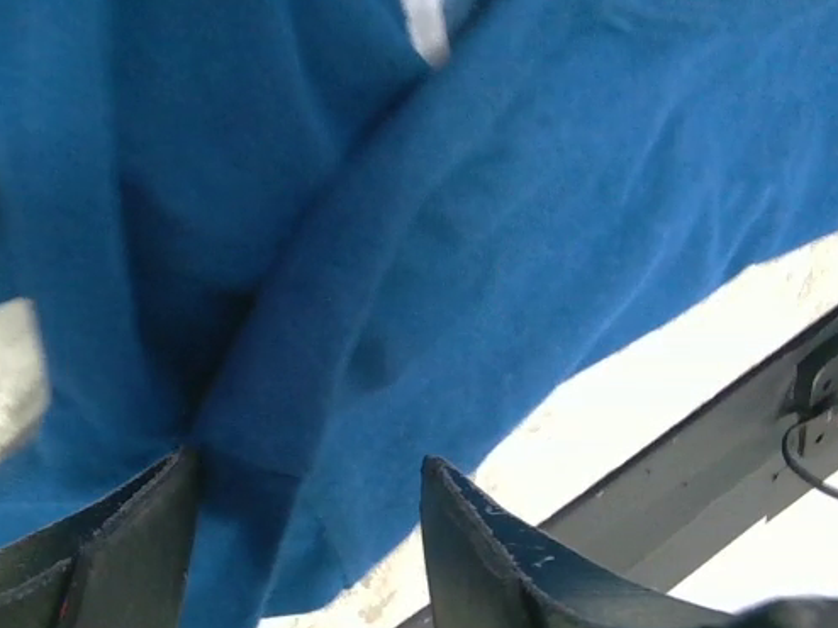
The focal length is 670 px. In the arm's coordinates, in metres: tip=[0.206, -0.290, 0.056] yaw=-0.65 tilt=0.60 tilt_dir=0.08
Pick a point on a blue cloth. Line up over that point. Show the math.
Blue cloth: at (312, 257)
Going straight down, the gripper lands at: (297, 454)
Offset right in the picture ≈ 0.008 m
Offset up in the picture ≈ 0.042 m
Picture right, in the arm's axes = (cos(yaw), sin(yaw)) = (cos(-0.65), sin(-0.65)) = (0.796, -0.605)
Picture up, in the arm's axes = (-sin(yaw), cos(yaw)) = (0.605, 0.796)
Move = offset right × picture right + offset up × picture up = 0.008 × (0.796, -0.605) + 0.042 × (0.605, 0.796) = (0.032, 0.029) m
Goal = tip + move = (0.206, -0.290) + (0.032, 0.029) = (0.238, -0.261) m
Distance to move = √(0.032² + 0.029²) = 0.043 m
Lined up before the move (within 0.02 m)? 0.043 ≥ 0.02, so no
